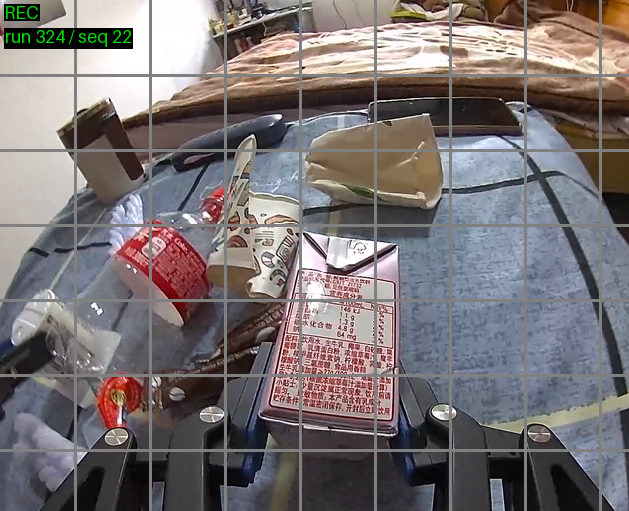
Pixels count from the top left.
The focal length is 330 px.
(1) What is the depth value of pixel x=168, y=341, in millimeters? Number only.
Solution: 182
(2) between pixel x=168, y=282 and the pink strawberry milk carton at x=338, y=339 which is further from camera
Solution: pixel x=168, y=282
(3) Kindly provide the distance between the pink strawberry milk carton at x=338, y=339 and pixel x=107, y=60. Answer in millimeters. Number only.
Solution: 1850
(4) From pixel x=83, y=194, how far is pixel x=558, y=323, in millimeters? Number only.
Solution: 549
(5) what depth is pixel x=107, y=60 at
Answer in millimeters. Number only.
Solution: 1191
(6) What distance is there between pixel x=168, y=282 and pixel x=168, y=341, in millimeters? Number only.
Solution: 47
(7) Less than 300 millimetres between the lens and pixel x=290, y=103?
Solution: Nope.
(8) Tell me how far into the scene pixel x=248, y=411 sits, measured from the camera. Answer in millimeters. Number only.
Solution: 79
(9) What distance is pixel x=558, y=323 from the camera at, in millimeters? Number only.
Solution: 123
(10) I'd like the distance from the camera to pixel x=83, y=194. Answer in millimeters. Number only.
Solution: 390
